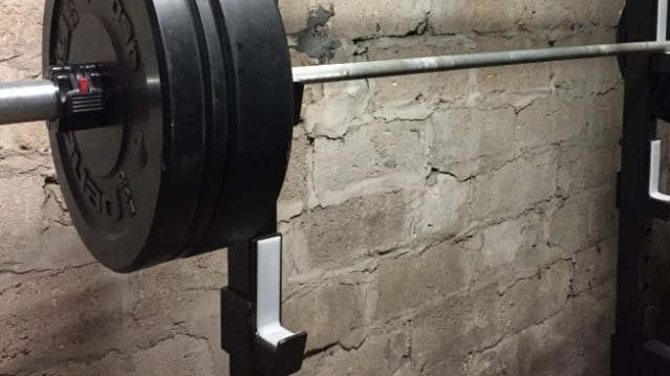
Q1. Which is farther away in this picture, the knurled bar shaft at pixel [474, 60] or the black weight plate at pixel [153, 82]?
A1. The knurled bar shaft.

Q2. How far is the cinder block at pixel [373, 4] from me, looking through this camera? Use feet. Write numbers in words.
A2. Nine feet.

